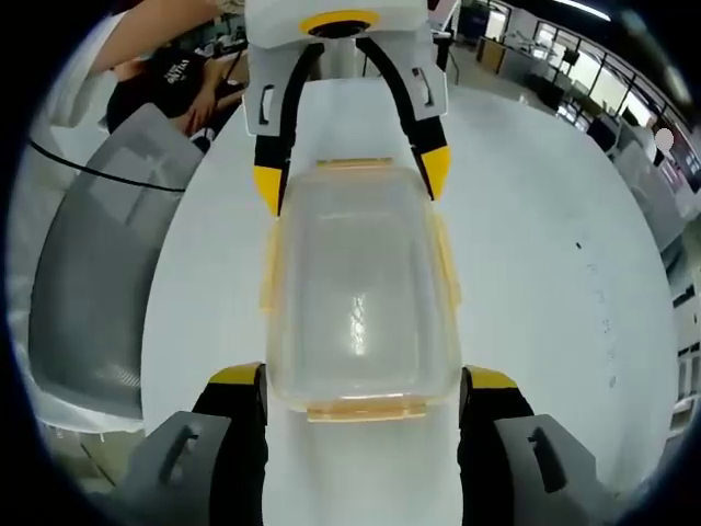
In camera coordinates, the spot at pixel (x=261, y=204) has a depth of 10.1 inches.
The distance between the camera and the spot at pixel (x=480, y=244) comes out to 9.0 inches.
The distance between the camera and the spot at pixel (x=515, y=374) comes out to 6.7 inches.
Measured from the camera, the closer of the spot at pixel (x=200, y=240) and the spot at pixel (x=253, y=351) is the spot at pixel (x=253, y=351).
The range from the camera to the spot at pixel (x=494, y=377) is 3.3 inches.
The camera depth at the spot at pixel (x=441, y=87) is 3.9 inches.
